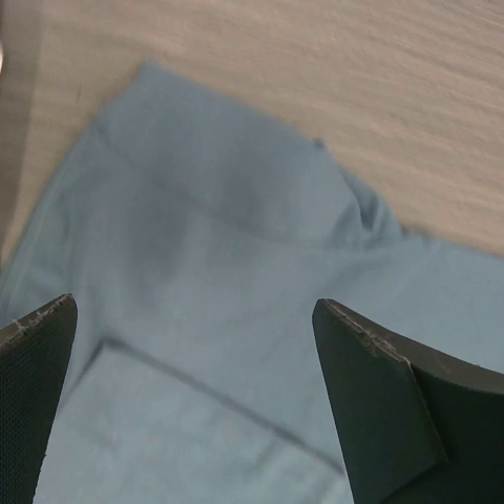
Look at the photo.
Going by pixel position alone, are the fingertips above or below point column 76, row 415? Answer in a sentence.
The fingertips appear above point column 76, row 415 in the frame.
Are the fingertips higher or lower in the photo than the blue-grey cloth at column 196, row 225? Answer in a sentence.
The fingertips are lower in the photo.
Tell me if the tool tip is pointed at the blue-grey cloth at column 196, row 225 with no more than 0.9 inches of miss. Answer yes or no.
no
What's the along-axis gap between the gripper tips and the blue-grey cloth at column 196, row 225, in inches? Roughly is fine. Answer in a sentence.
The along-axis distance from the fingertips to the blue-grey cloth at column 196, row 225 works out to 3 inches.
